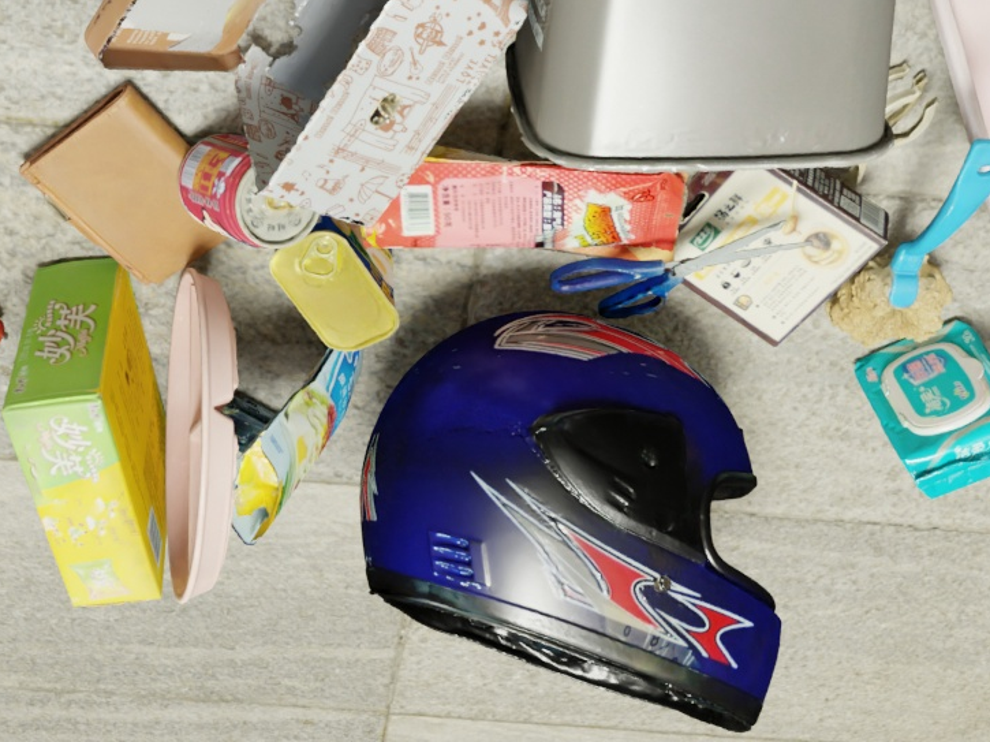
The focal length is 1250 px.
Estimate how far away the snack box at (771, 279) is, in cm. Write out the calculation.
Opposite edges: (676, 243), (887, 243)
Real size parallel to the image plane ~ 14.3 cm
Size in pixels = 887 - 676 = 211 px
Depth = focal length * real size / size in pixels = 1250 * 14.3 / 211 = 84.7 cm
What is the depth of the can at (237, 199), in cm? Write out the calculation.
Opposite edges: (193, 145), (290, 244)
Real size parallel to the image plane ~ 9.0 cm
Size in pixels = sqrt((290 - 193)**2 + (244 - 145)**2) = 139 px
Depth = focal length * real size / size in pixels = 1250 * 9.0 / 139 = 80.9 cm
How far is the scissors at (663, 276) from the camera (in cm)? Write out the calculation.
Opposite edges: (555, 291), (830, 238)
Real size parallel to the image plane ~ 18.6 cm
Size in pixels = sqrt((830 - 555)**2 + (291 - 238)**2) = 280 px
Depth = focal length * real size / size in pixels = 1250 * 18.6 / 280 = 83.0 cm
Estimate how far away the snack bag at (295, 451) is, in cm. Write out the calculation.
Opposite edges: (361, 350), (235, 532)
Real size parallel to the image plane ~ 15.8 cm
Size in pixels = sqrt((361 - 235)**2 + (532 - 350)**2) = 221 px
Depth = focal length * real size / size in pixels = 1250 * 15.8 / 221 = 89.4 cm
